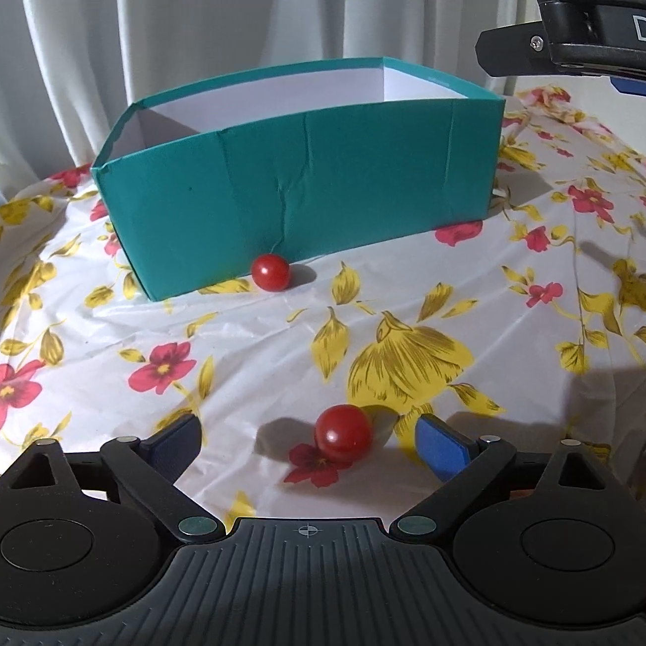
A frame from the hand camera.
### If you set the teal box at pixel x=298, y=162 next to the cherry tomato at pixel x=343, y=429 on a table, which would be smaller?
The cherry tomato

### quick one: in the image, would the teal box at pixel x=298, y=162 go down or up to get to the cherry tomato at pixel x=343, y=429?
Down

